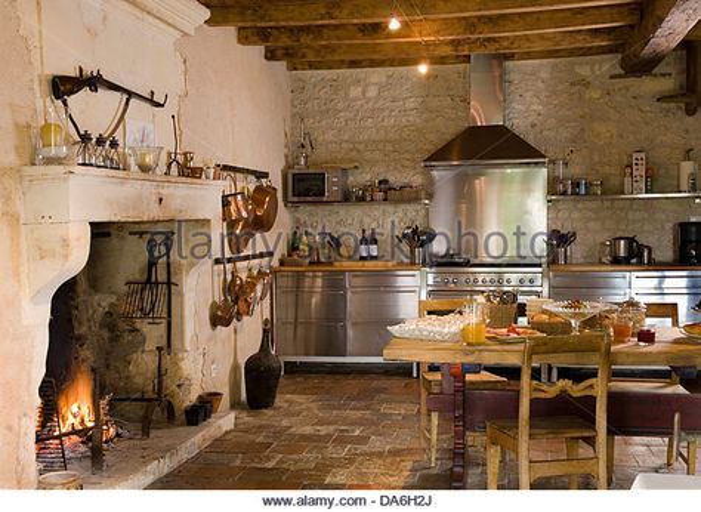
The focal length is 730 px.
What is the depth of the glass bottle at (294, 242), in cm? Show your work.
Opposite edges: (296, 227), (294, 254)
Physical span ≈ 29.7 cm
Apparent span = √((296 - 294)² + (254 - 227)²) = 27 px
Depth = focal length · physical span / apparent span = 730 · 29.7 / 27 = 803.0 cm
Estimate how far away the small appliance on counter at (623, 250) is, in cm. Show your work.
Opposite edges: (610, 250), (639, 250)
Physical span ≈ 30.0 cm
Apparent span = 639 - 610 = 29 px
Depth = focal length · physical span / apparent span = 730 · 30.0 / 29 = 755.2 cm
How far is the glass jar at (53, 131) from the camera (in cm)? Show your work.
Opposite edges: (50, 99), (50, 163)
Physical span ≈ 30.0 cm
Apparent span = 163 - 99 = 64 px
Depth = focal length · physical span / apparent span = 730 · 30.0 / 64 = 342.2 cm
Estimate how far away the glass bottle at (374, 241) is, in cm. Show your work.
Opposite edges: (372, 228), (373, 259)
Physical span ≈ 34.0 cm
Apparent span = √((373 - 372)² + (259 - 228)²) = 31 px
Depth = focal length · physical span / apparent span = 730 · 34.0 / 31 = 800.6 cm
